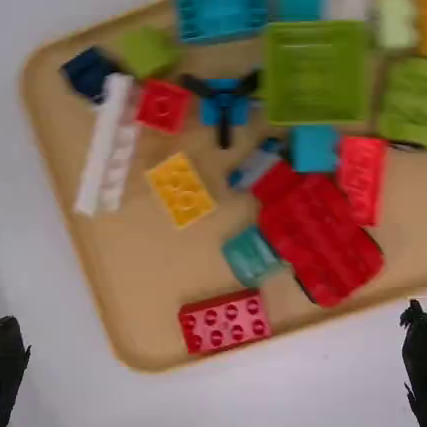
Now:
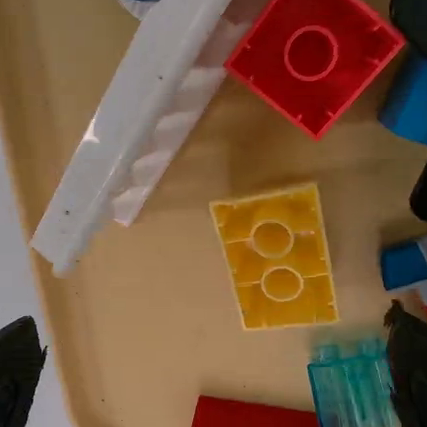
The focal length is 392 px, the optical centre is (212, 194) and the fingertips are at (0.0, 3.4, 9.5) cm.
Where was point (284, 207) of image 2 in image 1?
[175, 166]
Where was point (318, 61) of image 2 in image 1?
[166, 108]
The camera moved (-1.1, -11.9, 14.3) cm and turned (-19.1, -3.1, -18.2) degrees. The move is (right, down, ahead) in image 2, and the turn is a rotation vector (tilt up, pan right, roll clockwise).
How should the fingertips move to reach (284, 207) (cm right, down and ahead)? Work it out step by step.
Same point in image 1: (175, 166)
Lens distortion: small
Corrected for the turn = (175, 166) rotated by (19.1, 3.1, 18.2) degrees = (227, 21)
Disparity in y = 21 - 207 = -186 px
Pixels from centre = 21 - 194 = -173 px
Depth = (focal length · move down - pixels from centre · move ahead) / disparity = (392 · (-11.9) - (-173) · 14.3) / (-186) = (-4664.8 - (-2473.9)) / (-186) = -2190.9 / (-186) = 11.8 cm
Right of the camera = (x - centre x) · depth / focal length = (284 - 212) · 11.8 / 392 = 2.2 cm
Down from the camera = (y - centre y) · depth / focal length = (207 - 194) · 11.8 / 392 = 0.4 cm
From the fingertips = (right, down, depth) - fingertips = (2.2, 0.4, 11.8) - (0.0, 3.4, 9.5) = (2.2, -3.0, 2.3) cm
Between the fingers? no
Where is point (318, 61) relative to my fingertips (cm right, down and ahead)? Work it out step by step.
Same point in image 1: (166, 108)
Lens distortion: small
Corrected for the turn = (166, 108) rotated by (19.1, 3.1, 18.2) degrees = (238, -52)
Disparity in y = -52 - 61 = -113 px
Pixels from centre = -52 - 194 = -246 px
Depth = (focal length · move down - pixels from centre · move ahead) / disparity = (392 · (-11.9) - (-246) · 14.3) / (-113) = (-4664.8 - (-3517.8)) / (-113) = -1147 / (-113) = 10.2 cm
Right of the camera = (x - centre x) · depth / focal length = (318 - 212) · 10.2 / 392 = 2.8 cm
Down from the camera = (y - centre y) · depth / focal length = (61 - 194) · 10.2 / 392 = -3.5 cm
From the fingertips = (right, down, depth) - fingertips = (2.8, -3.5, 10.2) - (0.0, 3.4, 9.5) = (2.8, -6.9, 0.7) cm
Between the fingers? no
